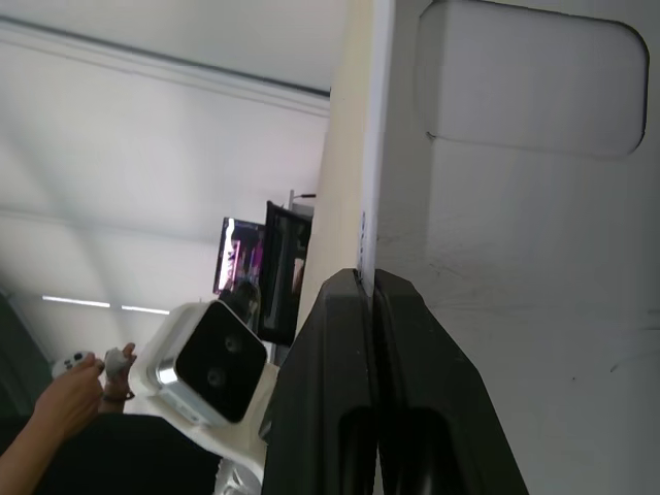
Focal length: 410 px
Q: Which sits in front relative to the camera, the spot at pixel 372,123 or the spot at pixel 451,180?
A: The spot at pixel 372,123.
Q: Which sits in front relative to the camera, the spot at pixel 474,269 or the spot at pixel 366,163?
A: The spot at pixel 366,163.
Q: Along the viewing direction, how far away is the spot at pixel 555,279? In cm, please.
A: 12.9 cm.
